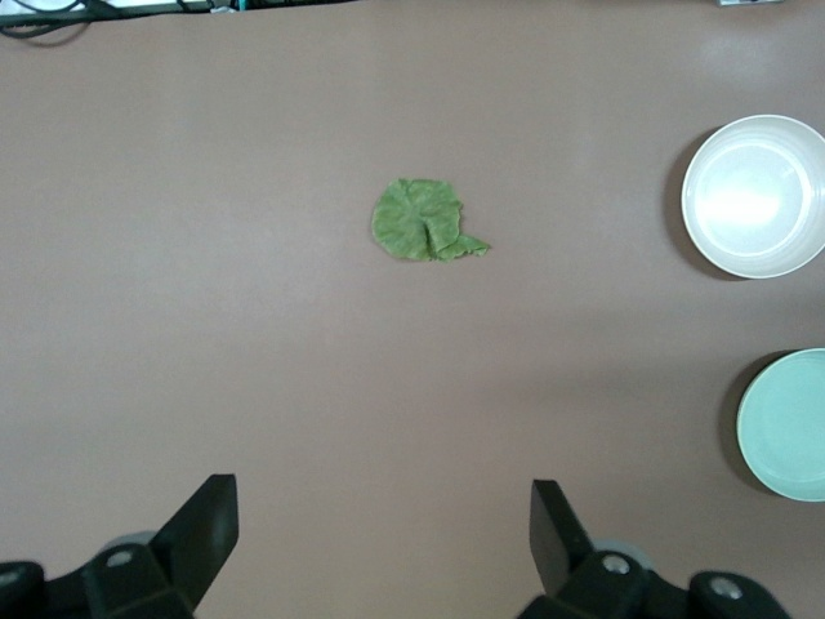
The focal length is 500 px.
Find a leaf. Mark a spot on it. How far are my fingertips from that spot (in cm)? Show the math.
Where the fingertips would meet: pixel (385, 504), depth ≈ 16.4 cm
Leaf: pixel (417, 216), depth ≈ 63.8 cm
Ahead = object depth − fingertip depth = 63.8 − 16.4 = 47.4 cm
Right of the fingertips ≈ 1.1 cm
Down from the fingertips ≈ -18.8 cm
Straight-line distance = √(ahead² + right² + down²) = √(47.4² + 1.1² + (-18.8)²) = 51.0 cm
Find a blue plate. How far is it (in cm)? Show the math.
Pixel: (780, 426)
Edges: (781, 359), (781, 494)
Size in the image = 494 − 359 = 135 px
Real size ≈ 17.6 cm
Distance = focal length × real size / size in the image = 500 × 17.6 / 135 = 65.2 cm
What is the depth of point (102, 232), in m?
0.645
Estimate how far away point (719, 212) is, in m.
0.628
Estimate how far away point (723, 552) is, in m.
0.665
